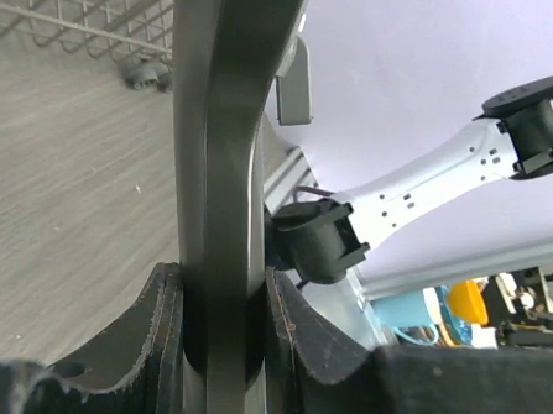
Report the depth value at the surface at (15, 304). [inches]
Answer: 13.1 inches
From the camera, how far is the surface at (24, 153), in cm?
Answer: 37.5 centimeters
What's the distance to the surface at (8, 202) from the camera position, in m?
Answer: 0.350 meters
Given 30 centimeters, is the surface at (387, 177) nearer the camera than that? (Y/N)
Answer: N
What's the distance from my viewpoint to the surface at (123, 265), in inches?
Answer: 17.0 inches
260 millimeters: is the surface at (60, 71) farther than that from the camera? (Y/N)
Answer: Y
